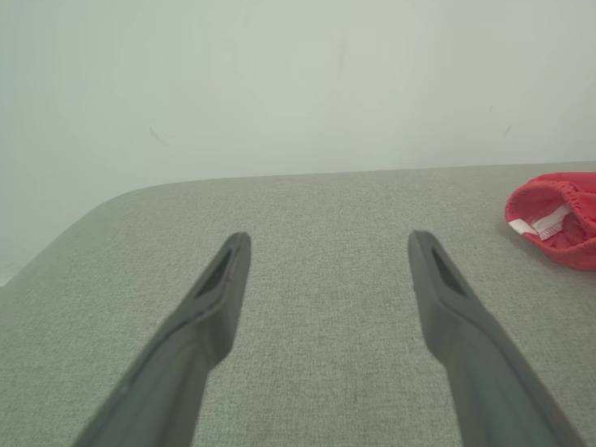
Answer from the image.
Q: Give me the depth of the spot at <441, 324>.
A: 8.8 cm
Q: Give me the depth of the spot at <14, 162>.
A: 70.1 cm
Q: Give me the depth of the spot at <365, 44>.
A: 58.0 cm
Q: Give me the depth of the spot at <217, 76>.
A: 61.5 cm
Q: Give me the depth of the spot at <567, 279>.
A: 26.5 cm
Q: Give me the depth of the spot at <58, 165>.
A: 69.8 cm
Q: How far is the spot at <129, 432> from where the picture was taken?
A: 5.9 cm
